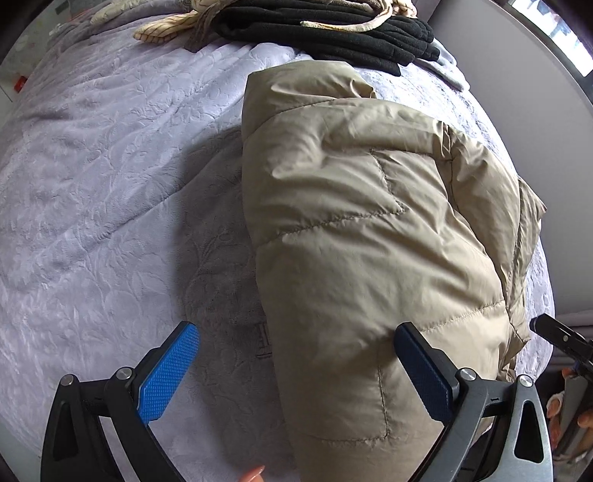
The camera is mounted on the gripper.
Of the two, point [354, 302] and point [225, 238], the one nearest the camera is point [354, 302].
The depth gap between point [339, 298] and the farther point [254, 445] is 61 millimetres.
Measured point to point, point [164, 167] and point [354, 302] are 245 millimetres apart.
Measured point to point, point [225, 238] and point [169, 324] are 102 millimetres apart.
